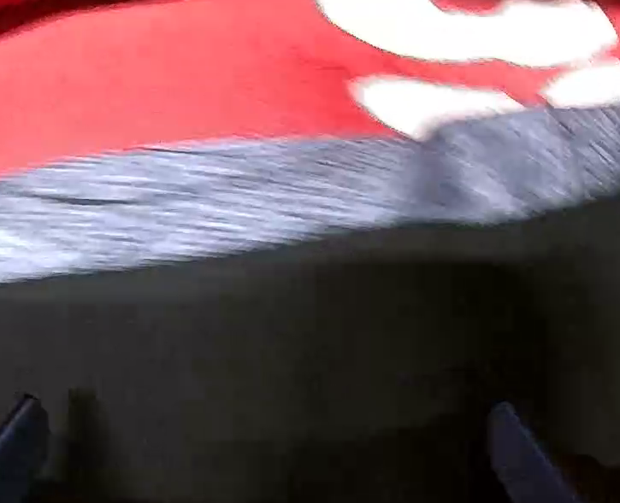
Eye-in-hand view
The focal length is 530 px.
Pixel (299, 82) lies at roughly 167 millimeters from the camera.
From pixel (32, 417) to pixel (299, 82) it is 127 millimeters.
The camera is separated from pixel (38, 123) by 161 millimeters.
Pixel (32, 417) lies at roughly 100 millimeters from the camera.
